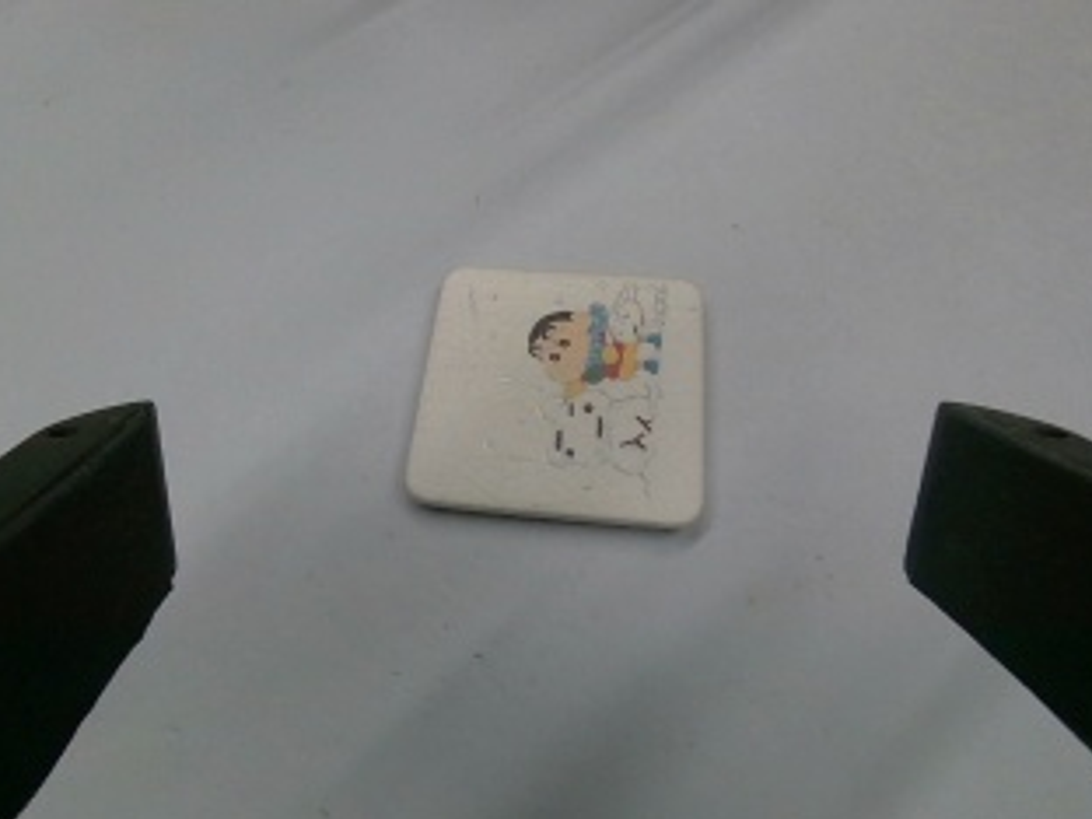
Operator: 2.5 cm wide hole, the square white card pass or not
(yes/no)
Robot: No
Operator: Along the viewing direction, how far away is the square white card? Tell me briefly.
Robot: About 16 cm from the camera.
